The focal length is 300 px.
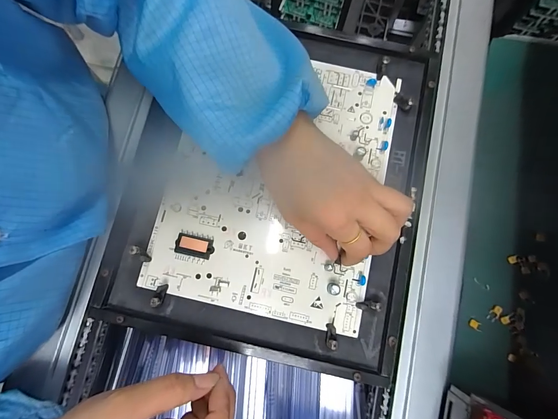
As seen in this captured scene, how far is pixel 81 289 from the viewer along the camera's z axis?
26.3 centimetres

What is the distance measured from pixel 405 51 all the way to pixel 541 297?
271mm

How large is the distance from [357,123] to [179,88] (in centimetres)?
18.4

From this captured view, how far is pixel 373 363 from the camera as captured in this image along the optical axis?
27.0cm

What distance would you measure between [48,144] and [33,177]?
1.04 inches

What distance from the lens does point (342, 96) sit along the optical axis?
314 mm

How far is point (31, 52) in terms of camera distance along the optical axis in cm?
21.6

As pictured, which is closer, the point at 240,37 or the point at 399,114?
the point at 240,37

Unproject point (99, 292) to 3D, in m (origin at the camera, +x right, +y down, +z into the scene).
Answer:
(-0.163, 0.075, 0.273)

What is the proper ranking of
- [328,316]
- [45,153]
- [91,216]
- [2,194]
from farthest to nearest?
1. [328,316]
2. [91,216]
3. [45,153]
4. [2,194]

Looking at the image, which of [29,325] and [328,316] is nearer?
[29,325]

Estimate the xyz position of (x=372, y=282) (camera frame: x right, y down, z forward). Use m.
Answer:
(0.087, 0.068, 0.281)

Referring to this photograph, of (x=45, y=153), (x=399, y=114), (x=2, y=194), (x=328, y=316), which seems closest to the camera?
(x=2, y=194)

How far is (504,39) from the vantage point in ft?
1.032

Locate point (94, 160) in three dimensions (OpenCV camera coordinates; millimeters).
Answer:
(-151, -40, 246)

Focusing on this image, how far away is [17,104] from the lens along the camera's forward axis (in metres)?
0.186

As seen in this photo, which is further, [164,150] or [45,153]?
[164,150]

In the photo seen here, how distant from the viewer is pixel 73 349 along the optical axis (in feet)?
0.884

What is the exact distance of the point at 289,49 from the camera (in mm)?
231

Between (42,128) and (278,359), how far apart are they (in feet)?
0.817

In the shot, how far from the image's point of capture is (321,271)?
0.925 feet

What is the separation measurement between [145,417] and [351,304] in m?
0.181

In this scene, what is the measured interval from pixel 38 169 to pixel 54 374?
0.180m
